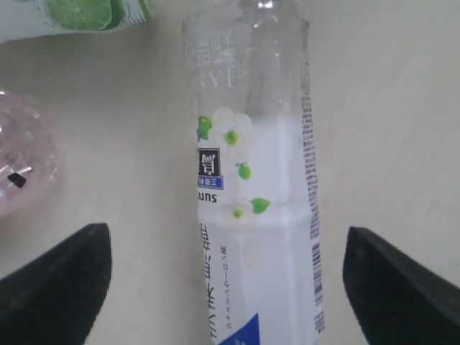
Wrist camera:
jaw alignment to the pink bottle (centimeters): 9.8 left / 1.3 up
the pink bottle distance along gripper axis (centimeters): 6.1
